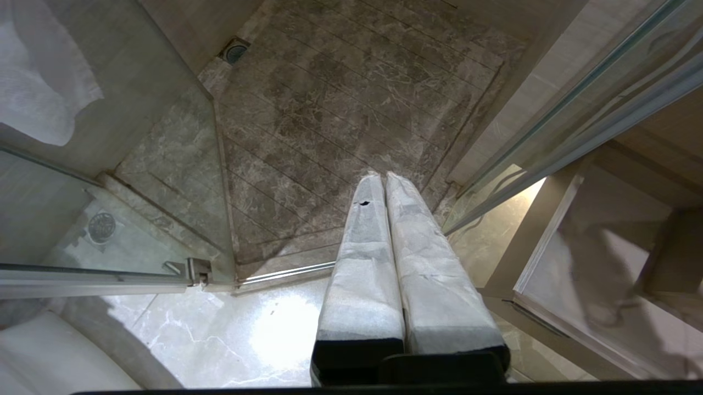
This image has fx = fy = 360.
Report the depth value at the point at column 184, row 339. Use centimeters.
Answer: 89 cm.
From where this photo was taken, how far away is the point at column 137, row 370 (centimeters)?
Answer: 87 cm.
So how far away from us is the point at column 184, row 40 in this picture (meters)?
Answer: 0.95 m.
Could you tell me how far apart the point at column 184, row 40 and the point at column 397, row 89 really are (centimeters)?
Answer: 59 cm.
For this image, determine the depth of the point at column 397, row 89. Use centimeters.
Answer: 104 cm.
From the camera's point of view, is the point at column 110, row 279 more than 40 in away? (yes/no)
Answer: No.
